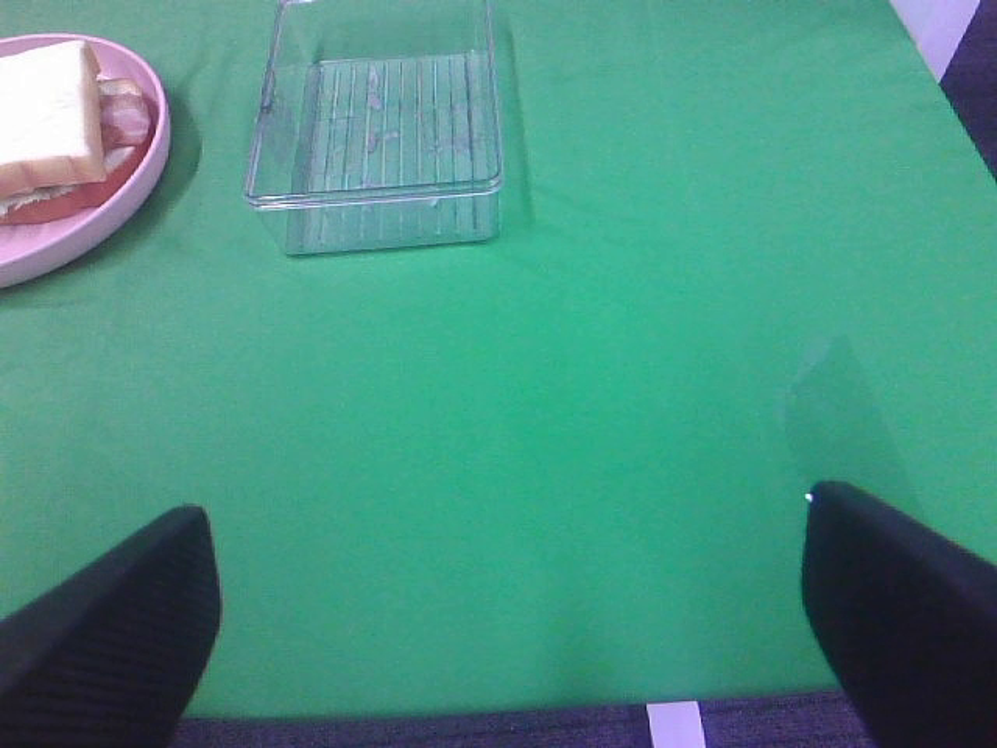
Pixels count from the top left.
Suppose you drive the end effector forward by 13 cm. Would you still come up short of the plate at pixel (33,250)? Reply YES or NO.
YES
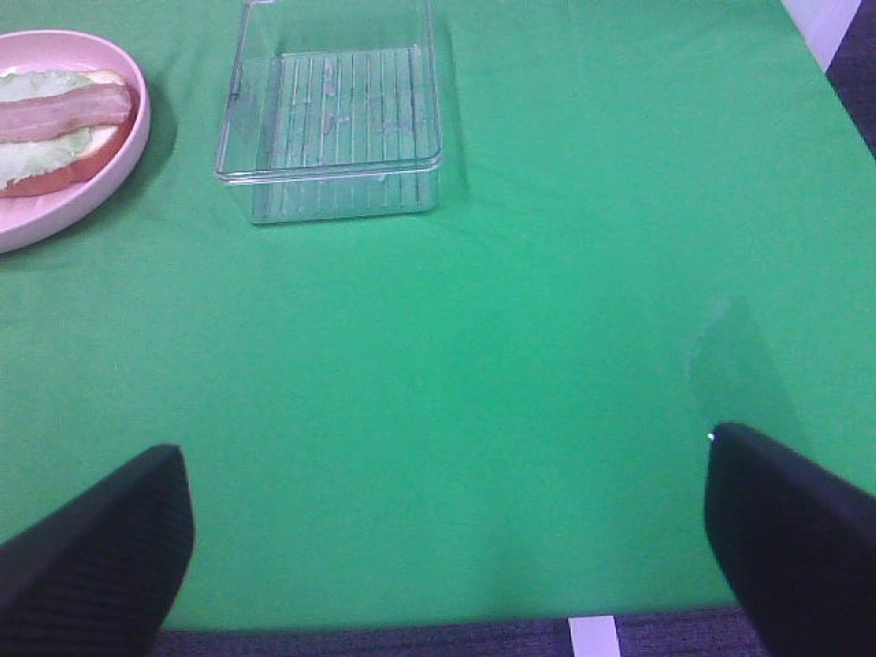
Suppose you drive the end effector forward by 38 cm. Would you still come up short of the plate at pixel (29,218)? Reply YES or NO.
NO
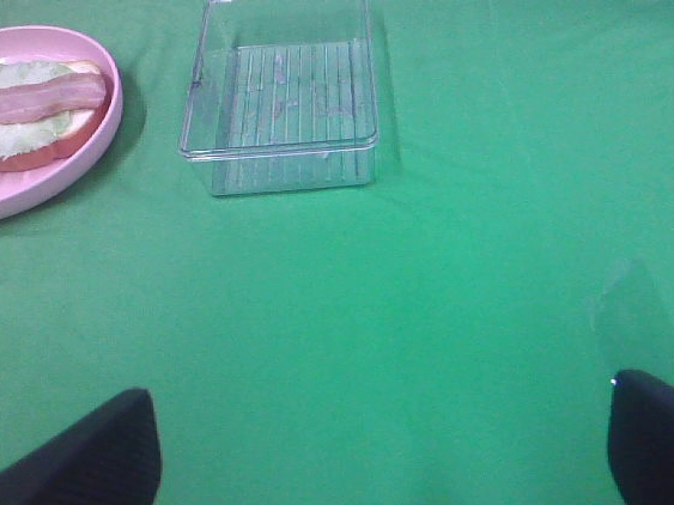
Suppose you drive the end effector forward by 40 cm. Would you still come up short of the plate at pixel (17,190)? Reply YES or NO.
NO
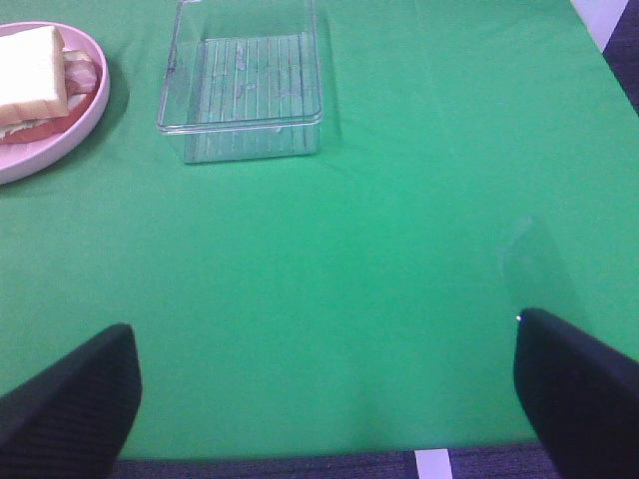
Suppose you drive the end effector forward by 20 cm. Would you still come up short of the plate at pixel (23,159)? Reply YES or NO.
YES
